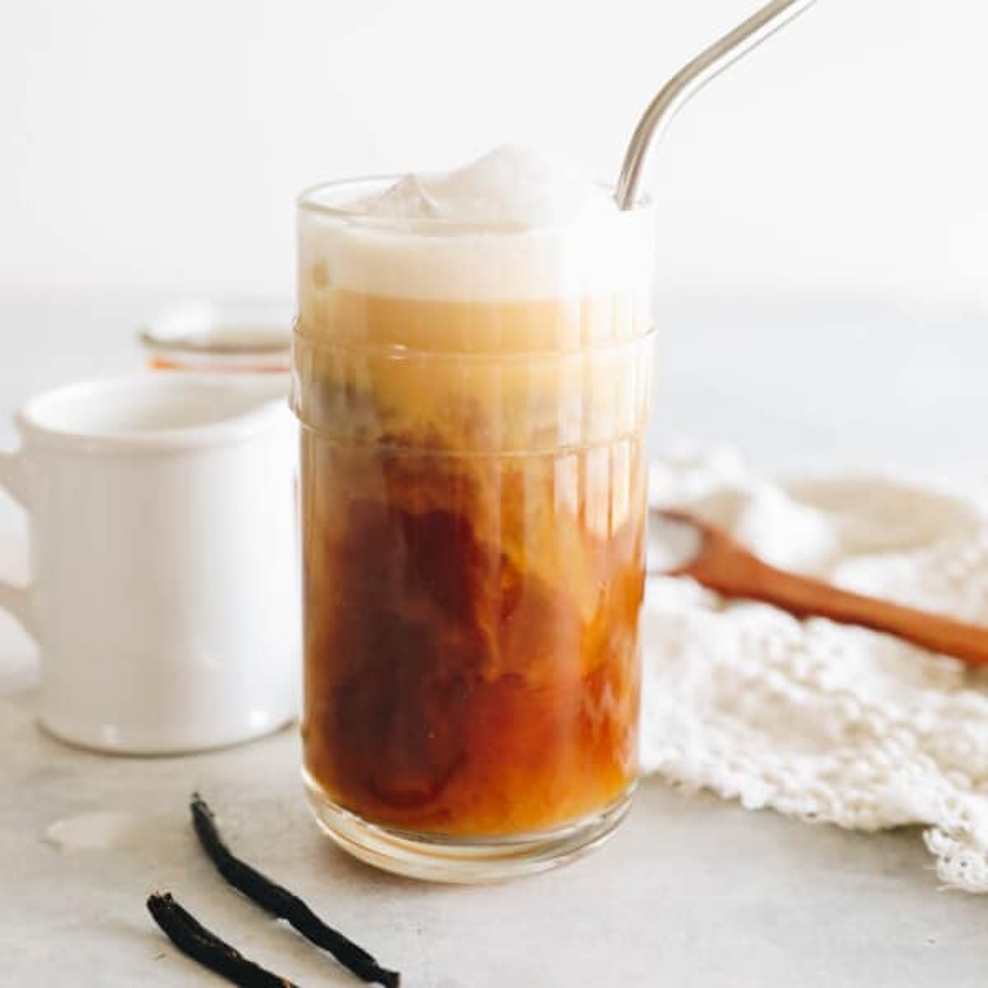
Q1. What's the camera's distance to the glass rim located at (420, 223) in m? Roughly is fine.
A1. 0.52 metres

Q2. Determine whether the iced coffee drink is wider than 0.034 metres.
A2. Yes

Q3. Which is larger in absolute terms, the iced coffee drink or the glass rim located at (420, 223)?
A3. The iced coffee drink

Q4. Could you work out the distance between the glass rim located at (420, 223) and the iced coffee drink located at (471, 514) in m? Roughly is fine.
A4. 0.06 metres

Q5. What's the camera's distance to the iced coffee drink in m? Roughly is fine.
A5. 0.53 metres

